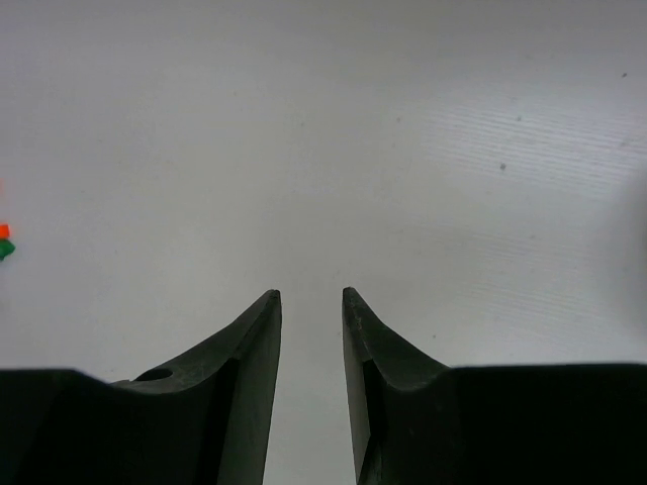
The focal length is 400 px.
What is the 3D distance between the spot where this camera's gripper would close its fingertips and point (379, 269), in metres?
0.217

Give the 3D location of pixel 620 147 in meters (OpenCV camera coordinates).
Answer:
(0.217, -0.073, 0.291)

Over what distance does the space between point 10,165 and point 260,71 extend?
35.1 cm

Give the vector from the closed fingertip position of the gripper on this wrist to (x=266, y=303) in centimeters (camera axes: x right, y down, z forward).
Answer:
(-1.4, -0.1, -2.1)

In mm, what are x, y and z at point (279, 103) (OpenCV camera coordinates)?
(-42, -131, 367)

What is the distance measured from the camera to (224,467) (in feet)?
0.229

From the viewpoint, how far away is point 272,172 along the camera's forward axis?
379 millimetres

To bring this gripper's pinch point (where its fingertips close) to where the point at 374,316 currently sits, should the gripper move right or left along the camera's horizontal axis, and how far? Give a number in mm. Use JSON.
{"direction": "right", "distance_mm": 19}

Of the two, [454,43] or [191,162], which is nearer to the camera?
[454,43]

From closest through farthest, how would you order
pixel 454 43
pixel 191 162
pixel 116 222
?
pixel 454 43 < pixel 191 162 < pixel 116 222

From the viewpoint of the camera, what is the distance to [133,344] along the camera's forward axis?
46.1 cm

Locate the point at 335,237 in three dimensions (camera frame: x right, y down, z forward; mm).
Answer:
(9, -7, 368)

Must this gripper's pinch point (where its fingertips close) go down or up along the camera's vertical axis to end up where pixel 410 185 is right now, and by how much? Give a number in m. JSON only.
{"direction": "up", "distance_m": 0.070}

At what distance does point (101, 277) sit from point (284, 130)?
281 millimetres

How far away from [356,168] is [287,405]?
247 millimetres

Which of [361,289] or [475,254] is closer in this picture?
[475,254]

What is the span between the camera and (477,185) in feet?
1.066

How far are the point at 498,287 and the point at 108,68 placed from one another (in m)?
0.445

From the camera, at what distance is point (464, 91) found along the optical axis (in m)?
0.318

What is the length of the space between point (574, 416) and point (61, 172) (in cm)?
54.8

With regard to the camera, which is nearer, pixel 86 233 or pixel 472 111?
pixel 472 111

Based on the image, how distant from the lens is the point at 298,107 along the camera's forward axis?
362 mm

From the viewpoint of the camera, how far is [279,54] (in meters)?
0.361

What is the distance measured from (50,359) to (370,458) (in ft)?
1.920

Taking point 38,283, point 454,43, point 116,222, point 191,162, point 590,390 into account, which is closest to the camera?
point 590,390

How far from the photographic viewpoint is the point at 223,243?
1.328 ft

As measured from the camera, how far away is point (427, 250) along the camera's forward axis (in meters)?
0.344
